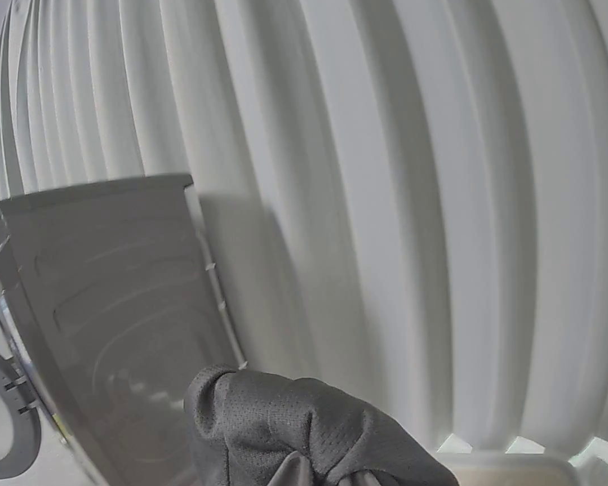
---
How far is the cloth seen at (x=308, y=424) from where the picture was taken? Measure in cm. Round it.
8 cm.
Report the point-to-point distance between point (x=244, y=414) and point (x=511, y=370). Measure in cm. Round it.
64 cm.
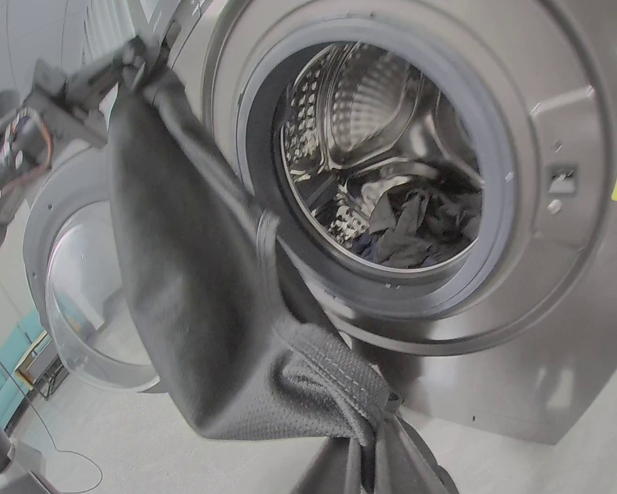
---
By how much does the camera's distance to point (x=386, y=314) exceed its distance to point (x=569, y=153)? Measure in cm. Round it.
20 cm.
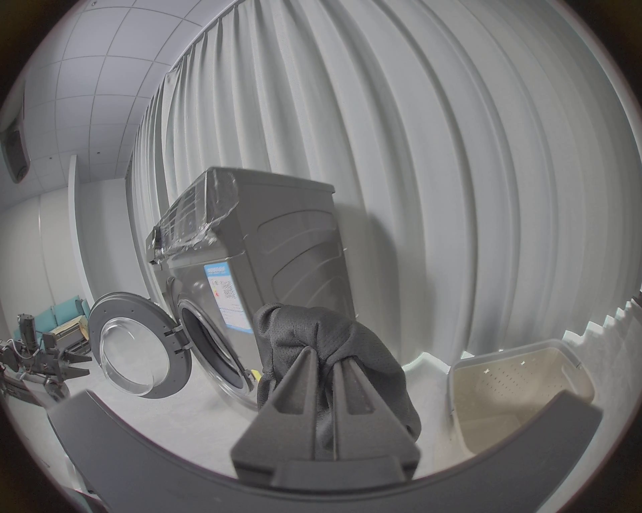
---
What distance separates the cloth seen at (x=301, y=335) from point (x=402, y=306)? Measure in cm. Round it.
65 cm.
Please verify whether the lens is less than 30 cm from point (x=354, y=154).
No.
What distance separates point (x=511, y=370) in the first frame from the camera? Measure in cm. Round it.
49 cm.
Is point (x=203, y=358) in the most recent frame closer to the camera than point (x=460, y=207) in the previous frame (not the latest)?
No.
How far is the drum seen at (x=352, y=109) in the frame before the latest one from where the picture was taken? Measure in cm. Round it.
49 cm.
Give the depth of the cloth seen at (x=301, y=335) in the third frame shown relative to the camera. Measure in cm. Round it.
8 cm.
